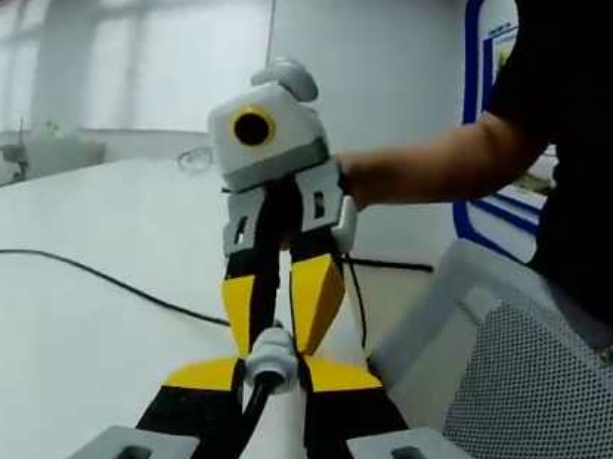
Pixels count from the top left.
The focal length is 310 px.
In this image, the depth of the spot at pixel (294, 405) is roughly 0.8 feet.
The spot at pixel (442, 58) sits 7.2 feet from the camera.
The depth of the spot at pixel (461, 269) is 0.9 feet.
